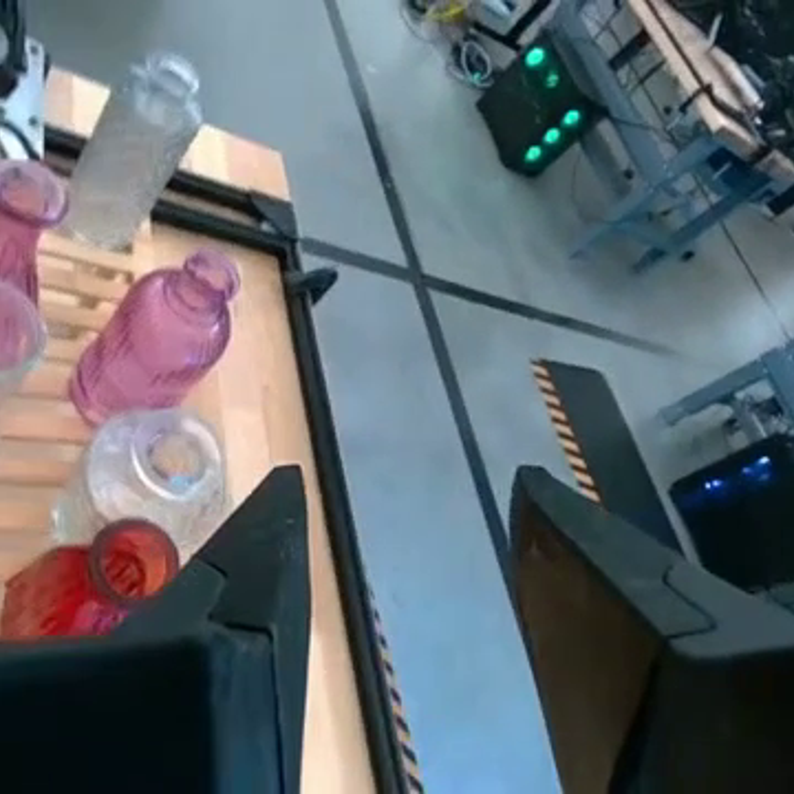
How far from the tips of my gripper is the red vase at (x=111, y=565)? 9.0 in, roughly.
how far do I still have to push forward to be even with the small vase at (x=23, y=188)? 8.3 in from the fingertips.
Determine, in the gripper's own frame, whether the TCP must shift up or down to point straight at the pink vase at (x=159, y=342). To aim directly at the pink vase at (x=159, y=342), the end effector must shift, in its own frame, down.
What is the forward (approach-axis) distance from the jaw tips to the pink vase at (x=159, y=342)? 10.5 in more.
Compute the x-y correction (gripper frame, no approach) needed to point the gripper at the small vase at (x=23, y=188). The in-plane displacement from the gripper axis to the small vase at (x=23, y=188) amounts to 5.6 in to the left and 1.3 in up.
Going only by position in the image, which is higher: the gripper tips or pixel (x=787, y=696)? The gripper tips are higher in the image.
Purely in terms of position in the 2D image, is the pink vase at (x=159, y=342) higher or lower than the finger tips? The pink vase at (x=159, y=342) is higher in the 2D image.
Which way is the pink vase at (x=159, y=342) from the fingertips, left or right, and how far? For the pink vase at (x=159, y=342): 4.1 in to the left.
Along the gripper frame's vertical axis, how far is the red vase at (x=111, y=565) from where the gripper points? In the gripper's own frame, the vertical correction needed to align with the red vase at (x=111, y=565) is 4.7 in down.
